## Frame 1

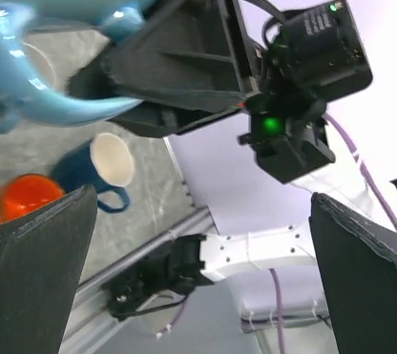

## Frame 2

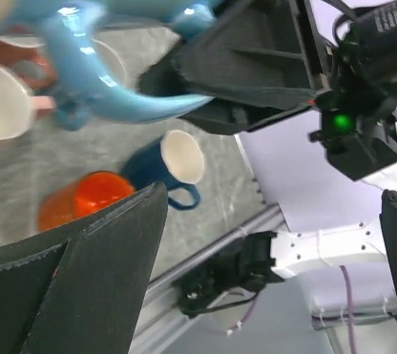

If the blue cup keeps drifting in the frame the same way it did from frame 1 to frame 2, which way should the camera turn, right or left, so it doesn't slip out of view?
Right.
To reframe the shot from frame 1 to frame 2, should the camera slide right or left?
Left.
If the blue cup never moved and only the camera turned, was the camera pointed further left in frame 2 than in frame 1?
Yes.
